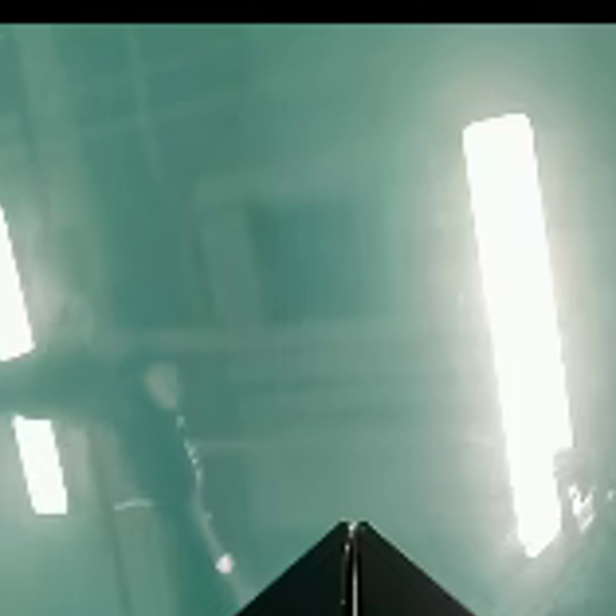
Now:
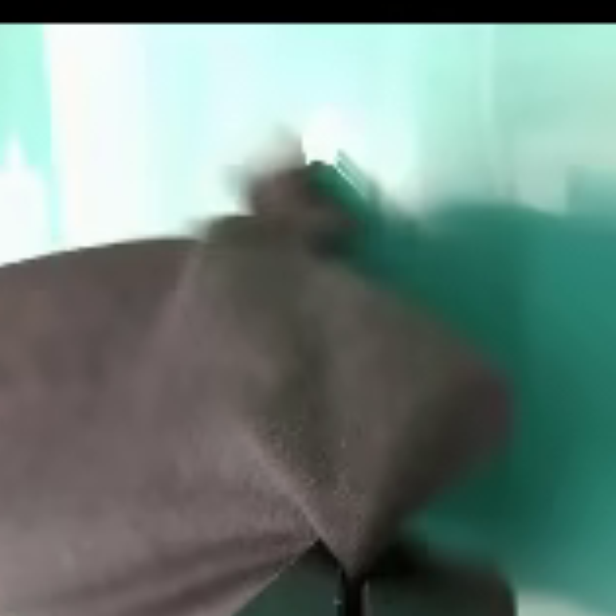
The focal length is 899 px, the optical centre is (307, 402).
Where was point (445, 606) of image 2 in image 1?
on the gripper
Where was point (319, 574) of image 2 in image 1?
on the gripper
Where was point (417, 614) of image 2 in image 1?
on the gripper
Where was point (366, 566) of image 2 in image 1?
on the gripper
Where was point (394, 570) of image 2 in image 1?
on the gripper
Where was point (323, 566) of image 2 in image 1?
on the gripper
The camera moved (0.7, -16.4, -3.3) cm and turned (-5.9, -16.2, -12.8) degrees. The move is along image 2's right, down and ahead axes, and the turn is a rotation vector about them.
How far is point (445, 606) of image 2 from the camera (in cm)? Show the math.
Same point in image 1: it moves with the camera, so can't triangulate
Estimated depth ≈ 12.8 cm
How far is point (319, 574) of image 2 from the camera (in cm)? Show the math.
Same point in image 1: it moves with the camera, so can't triangulate
Estimated depth ≈ 14.1 cm
